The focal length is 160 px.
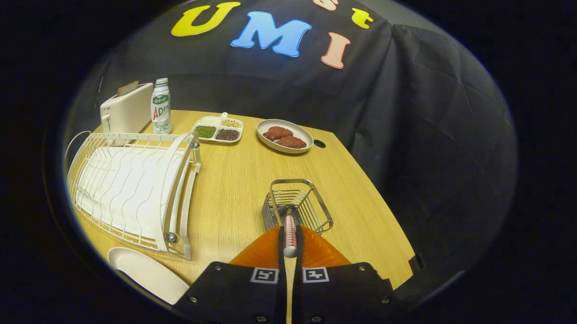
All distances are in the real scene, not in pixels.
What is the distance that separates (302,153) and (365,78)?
0.793 metres

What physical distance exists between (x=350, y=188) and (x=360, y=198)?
0.048m

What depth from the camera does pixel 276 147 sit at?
456 millimetres

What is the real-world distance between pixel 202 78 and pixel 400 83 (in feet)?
3.688

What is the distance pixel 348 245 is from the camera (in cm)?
25.2

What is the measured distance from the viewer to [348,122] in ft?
3.177

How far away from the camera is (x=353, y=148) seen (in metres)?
1.031

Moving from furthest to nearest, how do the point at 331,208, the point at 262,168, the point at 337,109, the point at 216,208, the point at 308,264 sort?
the point at 337,109 → the point at 262,168 → the point at 331,208 → the point at 216,208 → the point at 308,264

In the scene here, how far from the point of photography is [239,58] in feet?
1.804

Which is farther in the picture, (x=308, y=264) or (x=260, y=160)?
(x=260, y=160)

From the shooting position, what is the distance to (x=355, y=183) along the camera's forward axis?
1.444 feet

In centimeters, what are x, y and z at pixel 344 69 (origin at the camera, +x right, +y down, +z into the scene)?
(32.3, -63.3, 71.9)

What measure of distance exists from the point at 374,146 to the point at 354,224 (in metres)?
0.782

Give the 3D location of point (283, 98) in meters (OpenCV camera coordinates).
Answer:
(-0.026, -0.392, 0.770)

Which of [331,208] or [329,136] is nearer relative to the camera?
[331,208]

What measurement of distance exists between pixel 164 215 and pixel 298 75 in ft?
2.776

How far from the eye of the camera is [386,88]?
0.743 m

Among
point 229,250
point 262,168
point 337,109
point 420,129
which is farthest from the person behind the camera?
point 337,109

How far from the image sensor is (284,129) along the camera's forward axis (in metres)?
0.552

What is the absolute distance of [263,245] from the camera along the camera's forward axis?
96 millimetres

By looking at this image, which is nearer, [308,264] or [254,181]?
[308,264]

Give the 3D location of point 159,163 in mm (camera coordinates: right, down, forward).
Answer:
(-288, 1, 257)

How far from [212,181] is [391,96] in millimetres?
1058
